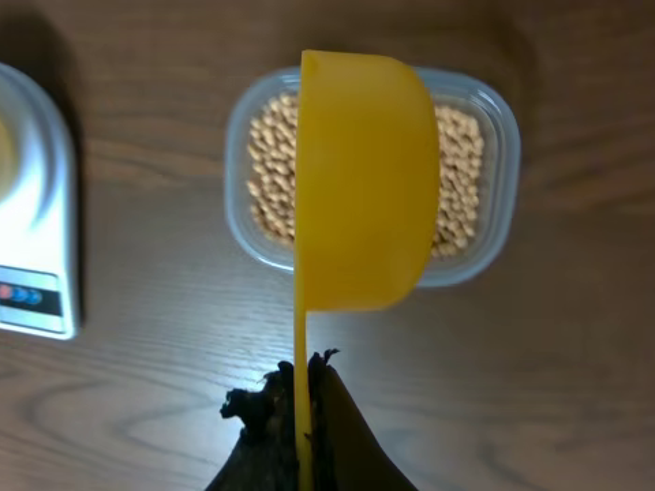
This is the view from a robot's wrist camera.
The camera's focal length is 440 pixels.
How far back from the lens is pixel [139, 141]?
Approx. 33.1 centimeters.
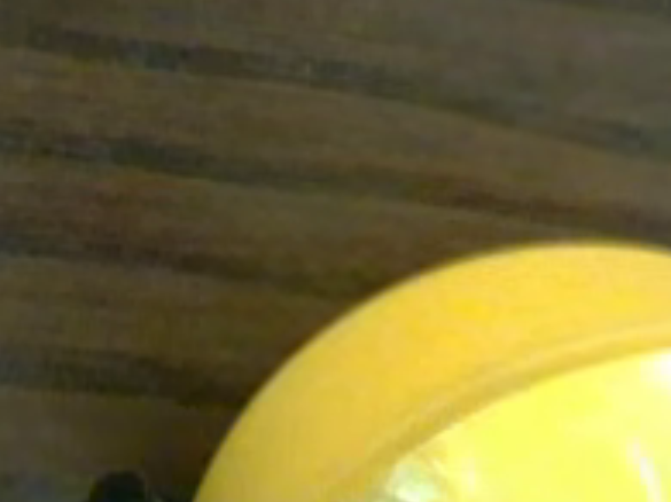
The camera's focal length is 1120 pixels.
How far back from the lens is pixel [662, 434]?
Approx. 10.6 centimeters.
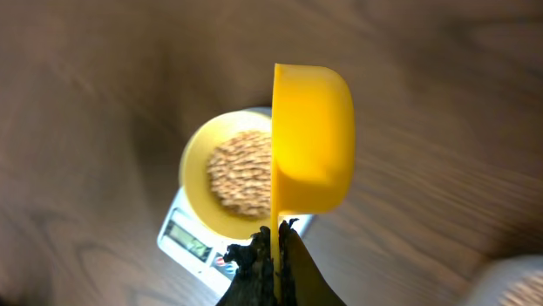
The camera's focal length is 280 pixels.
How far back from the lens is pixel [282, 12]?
Approx. 34.5 centimeters.
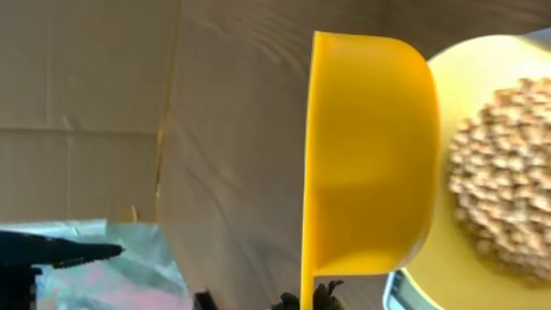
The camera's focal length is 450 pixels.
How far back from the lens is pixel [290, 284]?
Approx. 48.1 centimeters.
